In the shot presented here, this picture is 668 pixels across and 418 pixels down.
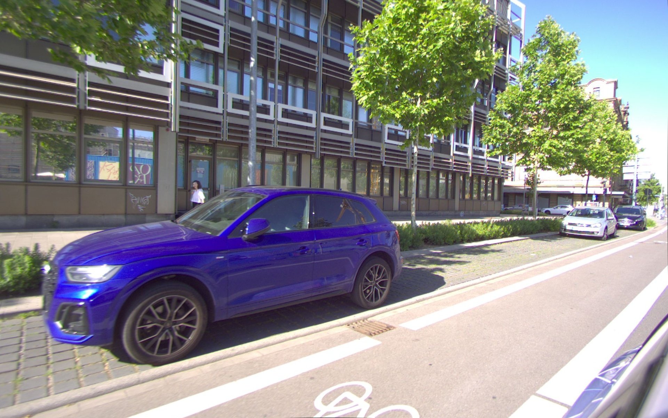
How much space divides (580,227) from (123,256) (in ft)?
60.4

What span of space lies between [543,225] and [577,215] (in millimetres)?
1490

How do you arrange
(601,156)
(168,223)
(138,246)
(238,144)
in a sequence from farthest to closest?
1. (601,156)
2. (238,144)
3. (168,223)
4. (138,246)

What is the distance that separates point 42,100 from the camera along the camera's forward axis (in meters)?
9.29

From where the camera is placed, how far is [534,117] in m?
19.2

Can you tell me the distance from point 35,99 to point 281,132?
1024 cm

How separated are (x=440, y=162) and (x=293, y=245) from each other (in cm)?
2244

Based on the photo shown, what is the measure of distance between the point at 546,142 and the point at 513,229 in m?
5.07

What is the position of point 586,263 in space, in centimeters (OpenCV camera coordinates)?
(667, 145, 895)

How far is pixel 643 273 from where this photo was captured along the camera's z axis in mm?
7656

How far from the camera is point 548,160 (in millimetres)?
17383

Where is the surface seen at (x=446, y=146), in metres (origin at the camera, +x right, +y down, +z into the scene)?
(9.10, -4.37, 26.80)

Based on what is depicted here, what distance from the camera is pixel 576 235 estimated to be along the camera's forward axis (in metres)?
16.5

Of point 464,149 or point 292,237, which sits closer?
point 292,237

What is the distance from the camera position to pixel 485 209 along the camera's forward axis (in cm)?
3085

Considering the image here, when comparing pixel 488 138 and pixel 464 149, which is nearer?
pixel 488 138

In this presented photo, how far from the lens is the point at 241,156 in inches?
659

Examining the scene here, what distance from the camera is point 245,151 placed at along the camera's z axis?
17171 millimetres

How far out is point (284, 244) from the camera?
13.0ft

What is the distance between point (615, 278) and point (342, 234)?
638 cm

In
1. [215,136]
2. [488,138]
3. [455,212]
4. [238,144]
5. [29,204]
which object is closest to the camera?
[29,204]

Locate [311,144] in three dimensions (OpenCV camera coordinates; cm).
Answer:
(-92, -298, 1773)

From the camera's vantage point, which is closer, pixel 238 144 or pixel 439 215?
pixel 238 144
